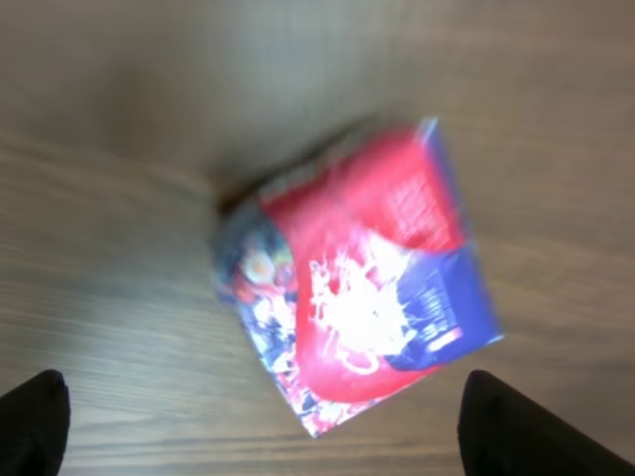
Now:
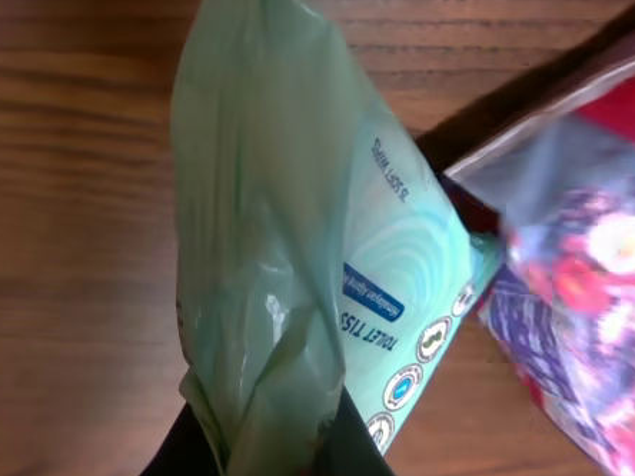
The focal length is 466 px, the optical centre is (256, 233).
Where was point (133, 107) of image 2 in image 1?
[58, 165]
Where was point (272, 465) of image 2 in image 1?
on the gripper
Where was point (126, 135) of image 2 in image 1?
[52, 179]
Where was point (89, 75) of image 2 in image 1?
[34, 144]
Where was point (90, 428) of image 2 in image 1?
[5, 368]
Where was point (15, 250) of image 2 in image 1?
out of view
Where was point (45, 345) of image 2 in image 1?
out of view
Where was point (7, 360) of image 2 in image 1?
out of view
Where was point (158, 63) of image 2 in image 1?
[75, 143]
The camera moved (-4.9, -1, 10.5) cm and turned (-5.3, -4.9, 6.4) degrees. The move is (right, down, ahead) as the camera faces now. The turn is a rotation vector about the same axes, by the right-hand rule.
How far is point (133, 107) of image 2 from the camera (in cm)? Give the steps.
Match in image 1: (58, 165)
Lens distortion: small
Without the rotation = (58, 165) rotated by (5.3, 4.9, -6.4) degrees = (92, 143)
Disparity in x = 92 − 133 = -41 px
Pixels from centre = 92 − 256 = -164 px
Depth = (focal length × move right − pixels from centre × move ahead) ÷ disparity = (466 × (-4.9) − (-164) × 10.5) ÷ (-41) = (-2283.4 − (-1722)) ÷ (-41) = -561.4 ÷ (-41) = 13.7 cm
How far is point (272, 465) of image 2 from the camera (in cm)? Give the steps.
Match in image 1: it moves with the camera, so can't triangulate
Estimated depth ≈ 5.9 cm
